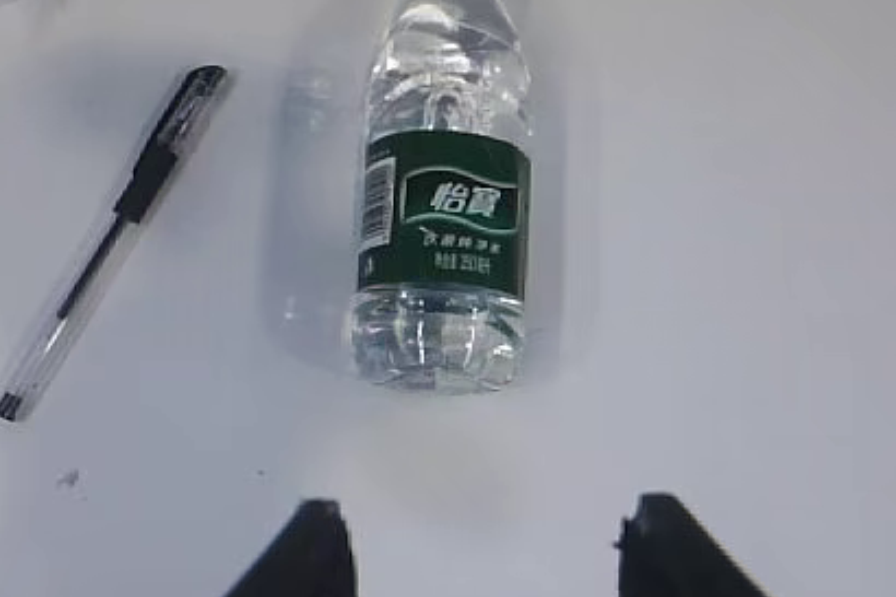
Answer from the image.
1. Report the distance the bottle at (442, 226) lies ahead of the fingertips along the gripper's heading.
23.5 cm from the fingertips.
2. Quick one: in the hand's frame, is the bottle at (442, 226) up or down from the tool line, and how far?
It's 5.0 cm down.
